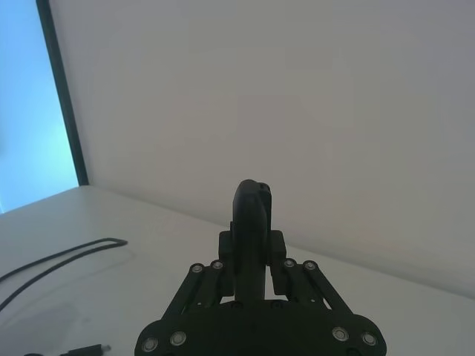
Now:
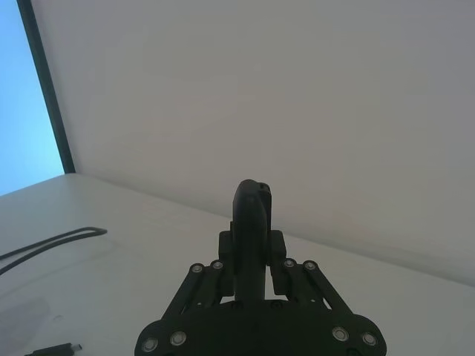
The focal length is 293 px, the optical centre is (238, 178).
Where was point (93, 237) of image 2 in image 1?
[115, 248]
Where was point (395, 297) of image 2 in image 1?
[392, 305]
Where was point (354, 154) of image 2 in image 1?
[354, 173]
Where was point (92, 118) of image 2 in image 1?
[107, 133]
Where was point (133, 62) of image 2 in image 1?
[149, 84]
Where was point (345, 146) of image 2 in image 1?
[346, 165]
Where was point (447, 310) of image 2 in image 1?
[440, 318]
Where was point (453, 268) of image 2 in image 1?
[447, 278]
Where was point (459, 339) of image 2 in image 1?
[450, 344]
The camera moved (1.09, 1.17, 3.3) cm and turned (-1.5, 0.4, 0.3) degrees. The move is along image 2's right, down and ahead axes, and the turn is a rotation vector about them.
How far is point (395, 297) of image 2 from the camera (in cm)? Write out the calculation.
Match in image 1: (392, 305)
Lens distortion: small
With the camera's turn undone = (392, 305) rotated by (1.5, -0.4, -0.3) degrees = (388, 295)
Disparity in x = 388 - 395 = -7 px, too small to triangulate
Depth ≈ 30.8 cm
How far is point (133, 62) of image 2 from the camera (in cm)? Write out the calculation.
Match in image 1: (149, 84)
Lens distortion: small
With the camera's turn undone = (149, 84) rotated by (1.5, -0.4, -0.3) degrees = (145, 76)
Disparity in y = 76 - 62 = 14 px
Pixels from centre = 76 - 178 = -102 px
Depth = (focal length × move down - pixels from centre × move ahead) / disparity = (293 × 1.17 - (-102) × 3.3) / 14 = (342.81 - (-336.6)) / 14 = 679.41 / 14 = 48.5 cm
